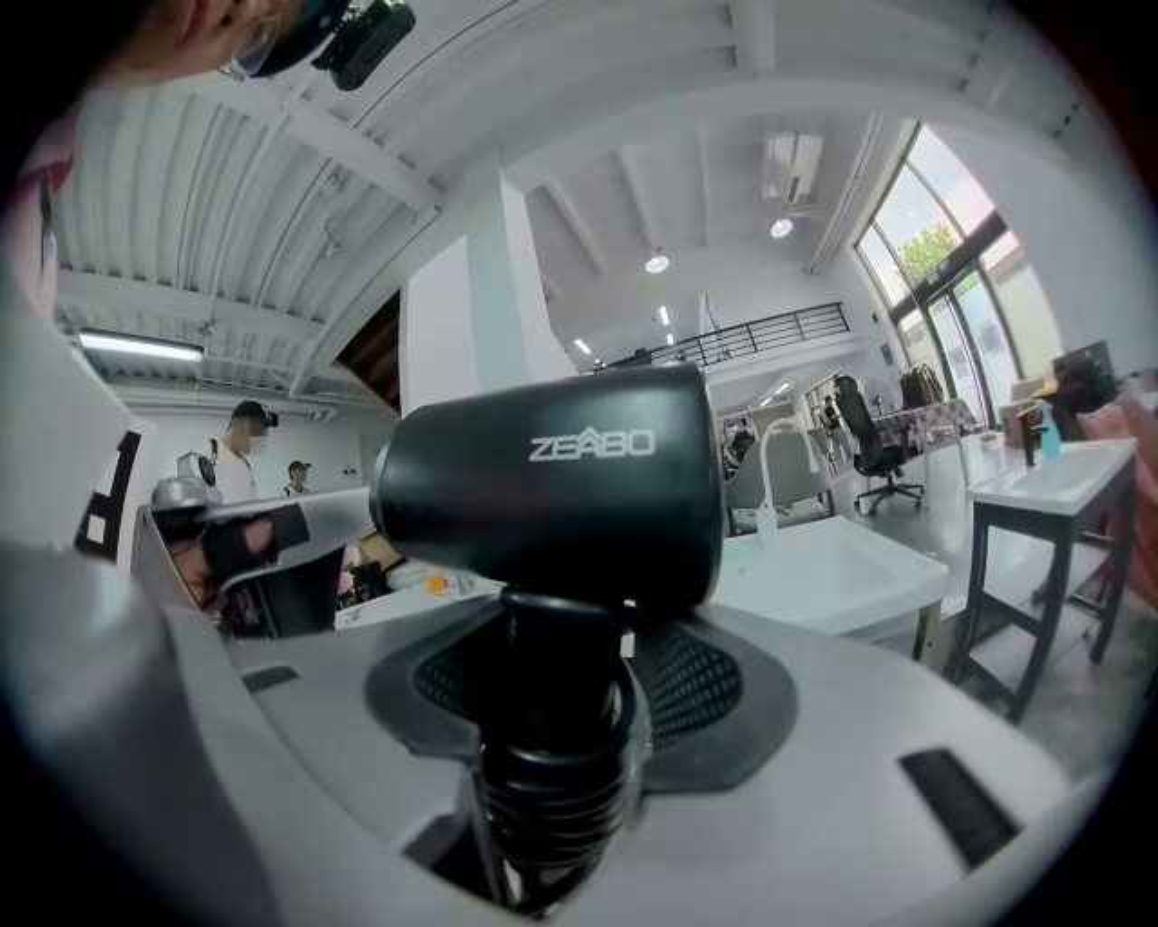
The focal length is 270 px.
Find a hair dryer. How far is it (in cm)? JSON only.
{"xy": [543, 486], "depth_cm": 8.2}
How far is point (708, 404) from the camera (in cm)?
7.6
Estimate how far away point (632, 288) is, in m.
5.465
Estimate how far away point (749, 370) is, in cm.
498.9
